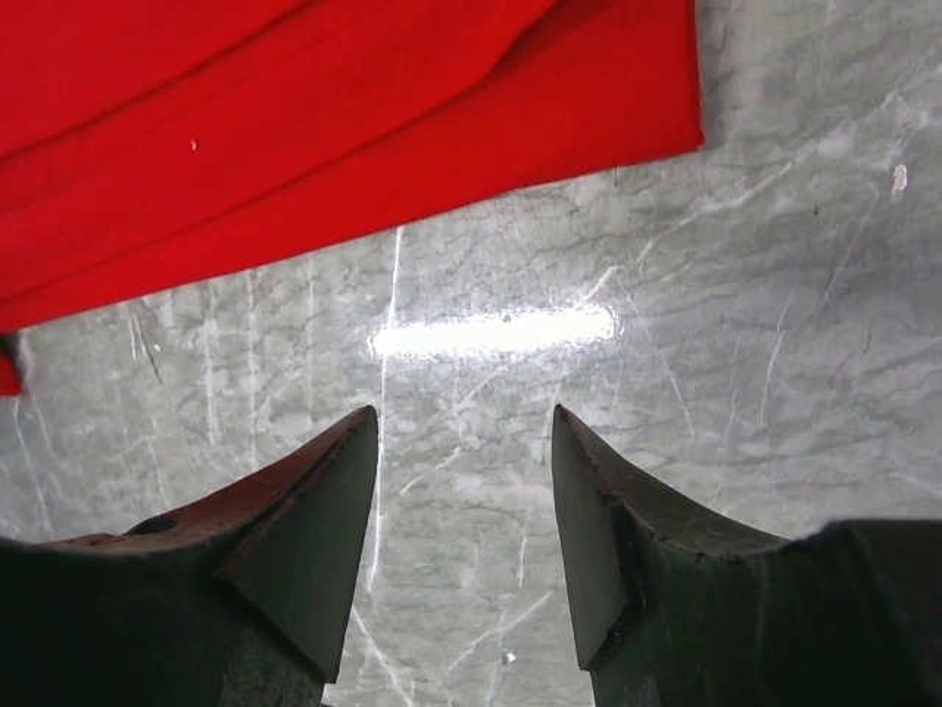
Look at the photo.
Q: Relative to where the hand is now, is the red cloth seen at 174,158 left or right?
A: left
Q: Tell me whether the jaws would still fall short of the red cloth seen at 174,158 once pushed 70 mm along their axis. Write 1 for yes and 0 for no.
A: 1
